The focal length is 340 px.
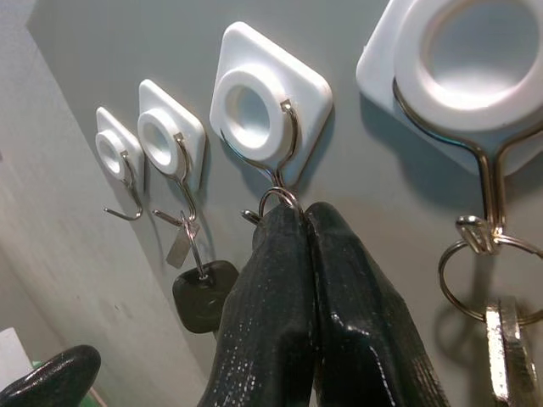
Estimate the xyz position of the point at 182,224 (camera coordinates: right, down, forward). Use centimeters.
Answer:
(-4.3, 1.3, 17.2)

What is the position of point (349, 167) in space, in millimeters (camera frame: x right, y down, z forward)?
(24, -9, 101)

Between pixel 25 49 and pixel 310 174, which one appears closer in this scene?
pixel 310 174

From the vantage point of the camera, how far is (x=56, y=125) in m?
0.26

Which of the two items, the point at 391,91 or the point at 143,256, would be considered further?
the point at 143,256

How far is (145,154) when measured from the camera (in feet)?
0.58

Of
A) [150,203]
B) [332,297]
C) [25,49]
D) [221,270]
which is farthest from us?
[25,49]

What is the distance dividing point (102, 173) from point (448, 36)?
0.22 m

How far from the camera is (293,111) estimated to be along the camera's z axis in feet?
0.32

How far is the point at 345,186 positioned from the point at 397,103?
0.110 ft

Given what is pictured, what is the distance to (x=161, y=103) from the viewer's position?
14.2cm

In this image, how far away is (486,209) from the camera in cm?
7.5

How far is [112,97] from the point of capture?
0.18 meters

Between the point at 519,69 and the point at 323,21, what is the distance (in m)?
0.05

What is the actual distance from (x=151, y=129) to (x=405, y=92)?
4.48 inches

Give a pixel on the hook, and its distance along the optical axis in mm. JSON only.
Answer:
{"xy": [282, 164], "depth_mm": 110}

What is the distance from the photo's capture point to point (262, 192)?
129 mm

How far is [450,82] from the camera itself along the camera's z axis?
2.68 inches
